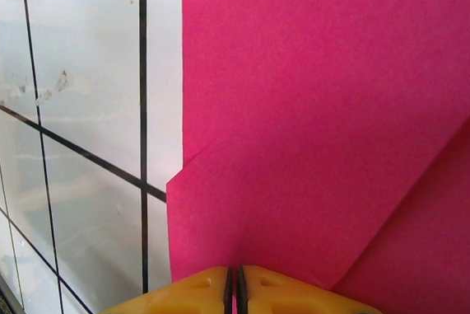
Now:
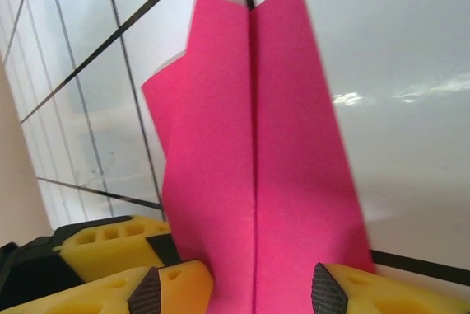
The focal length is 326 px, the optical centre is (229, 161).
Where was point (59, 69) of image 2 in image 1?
out of view
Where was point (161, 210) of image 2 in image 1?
[142, 190]
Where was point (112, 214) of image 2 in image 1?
[43, 158]
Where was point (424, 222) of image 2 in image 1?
out of view
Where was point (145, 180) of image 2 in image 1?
[122, 134]
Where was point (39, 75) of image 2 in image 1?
out of view
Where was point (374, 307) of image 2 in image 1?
on the gripper
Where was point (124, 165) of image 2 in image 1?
[85, 99]
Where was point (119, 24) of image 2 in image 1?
out of view
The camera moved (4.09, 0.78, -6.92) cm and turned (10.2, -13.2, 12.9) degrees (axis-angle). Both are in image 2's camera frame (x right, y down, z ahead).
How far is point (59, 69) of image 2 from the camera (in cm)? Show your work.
Same point in image 1: out of view, so can't triangulate
Depth ≈ 28.7 cm
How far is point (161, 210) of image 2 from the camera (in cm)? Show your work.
Same point in image 1: (142, 190)
Lens distortion: small
Corrected for the turn = (142, 190) rotated by (-10.2, 13.2, -12.9) degrees = (232, 259)
Parallax in x = 232 − 161 = 71 px
Pixels from centre = 232 − 229 = 3 px
Depth = (focal length × move right − pixels from centre × move ahead) / parallax = (326 × 4.09 − 3 × (-6.92)) / 71 = (1333.34 − (-20.76)) / 71 = 1354.1 / 71 = 19.1 cm
